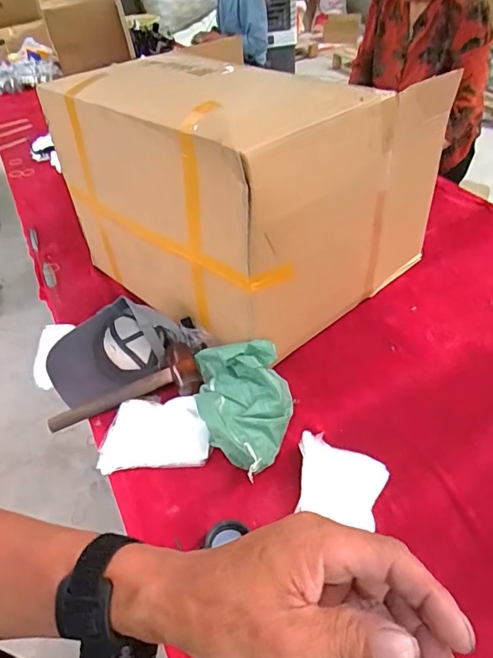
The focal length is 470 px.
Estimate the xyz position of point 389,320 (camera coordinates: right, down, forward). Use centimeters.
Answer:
(30.4, -1.8, 100.6)

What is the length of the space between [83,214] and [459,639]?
1060mm

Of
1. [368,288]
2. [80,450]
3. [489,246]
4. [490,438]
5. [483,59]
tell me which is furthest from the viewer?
[80,450]

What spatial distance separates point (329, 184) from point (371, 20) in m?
1.118

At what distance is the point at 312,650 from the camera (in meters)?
0.214

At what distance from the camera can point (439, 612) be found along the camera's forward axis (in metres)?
0.220

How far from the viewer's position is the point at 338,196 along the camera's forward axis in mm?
776

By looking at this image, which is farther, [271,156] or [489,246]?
[489,246]

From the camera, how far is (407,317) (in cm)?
101.7

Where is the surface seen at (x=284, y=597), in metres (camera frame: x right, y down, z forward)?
(0.018, 0.127, 0.224)

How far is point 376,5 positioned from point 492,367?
4.096 feet

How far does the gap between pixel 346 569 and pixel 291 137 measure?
571 mm

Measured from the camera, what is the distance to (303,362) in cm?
94.4

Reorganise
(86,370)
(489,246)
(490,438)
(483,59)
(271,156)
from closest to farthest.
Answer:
(271,156)
(490,438)
(86,370)
(489,246)
(483,59)

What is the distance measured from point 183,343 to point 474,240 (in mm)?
866

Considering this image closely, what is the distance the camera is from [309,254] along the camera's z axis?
783mm

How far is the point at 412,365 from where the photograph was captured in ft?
3.032

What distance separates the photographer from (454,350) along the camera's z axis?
0.947m

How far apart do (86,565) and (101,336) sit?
2.172 ft

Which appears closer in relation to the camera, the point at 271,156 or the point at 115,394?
the point at 271,156

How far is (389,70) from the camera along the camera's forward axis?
1622 millimetres

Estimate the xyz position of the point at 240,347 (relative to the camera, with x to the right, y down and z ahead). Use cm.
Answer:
(-1.1, 3.2, 81.1)

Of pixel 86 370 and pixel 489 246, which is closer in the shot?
pixel 86 370
